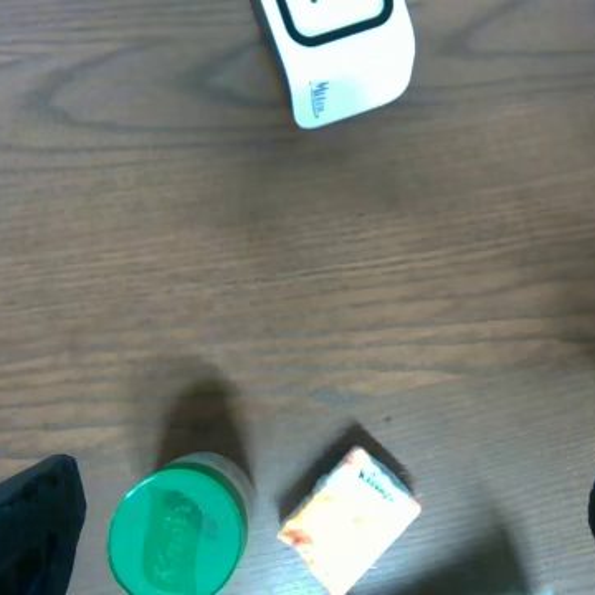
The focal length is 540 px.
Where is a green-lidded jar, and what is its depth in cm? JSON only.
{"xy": [184, 513], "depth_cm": 25.9}
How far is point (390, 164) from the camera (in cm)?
39.0
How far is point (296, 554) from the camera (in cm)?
33.7
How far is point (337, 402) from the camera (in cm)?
35.6
